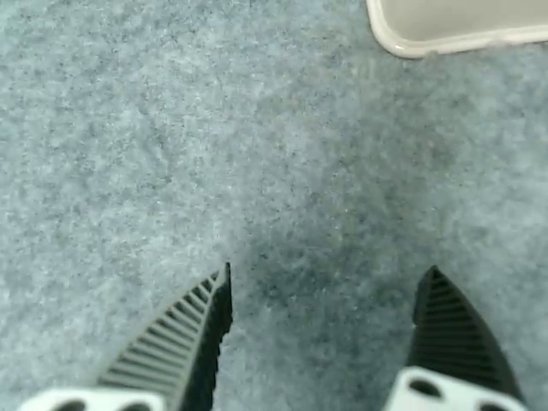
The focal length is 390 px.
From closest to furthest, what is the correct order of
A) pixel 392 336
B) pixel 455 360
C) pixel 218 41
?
pixel 455 360, pixel 392 336, pixel 218 41

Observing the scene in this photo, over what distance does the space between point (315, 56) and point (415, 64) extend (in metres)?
0.04

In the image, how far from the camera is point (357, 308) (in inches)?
5.50

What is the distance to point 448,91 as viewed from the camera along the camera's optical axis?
6.18 inches

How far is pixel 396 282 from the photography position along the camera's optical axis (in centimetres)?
14.1

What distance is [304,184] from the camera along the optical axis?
0.15 metres

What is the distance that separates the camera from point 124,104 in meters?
0.16

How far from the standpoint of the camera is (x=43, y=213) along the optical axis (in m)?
0.15

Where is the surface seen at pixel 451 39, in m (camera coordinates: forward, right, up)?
(0.160, 0.074, 0.068)

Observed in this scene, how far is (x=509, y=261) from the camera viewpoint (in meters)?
0.14

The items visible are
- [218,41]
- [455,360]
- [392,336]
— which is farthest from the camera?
[218,41]

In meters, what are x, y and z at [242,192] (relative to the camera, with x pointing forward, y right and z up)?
(0.152, -0.012, 0.005)

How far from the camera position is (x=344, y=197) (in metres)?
0.15

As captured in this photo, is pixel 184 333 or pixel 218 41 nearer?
pixel 184 333

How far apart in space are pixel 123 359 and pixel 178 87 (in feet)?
0.38

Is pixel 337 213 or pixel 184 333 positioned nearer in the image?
pixel 184 333

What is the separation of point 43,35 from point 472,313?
200 millimetres

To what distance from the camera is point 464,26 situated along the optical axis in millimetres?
162

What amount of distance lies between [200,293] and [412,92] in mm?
115

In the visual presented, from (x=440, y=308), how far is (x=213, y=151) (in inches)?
3.94

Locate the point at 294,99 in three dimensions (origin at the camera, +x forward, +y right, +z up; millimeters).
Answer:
(159, 9, 44)

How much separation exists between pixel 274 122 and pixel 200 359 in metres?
0.10
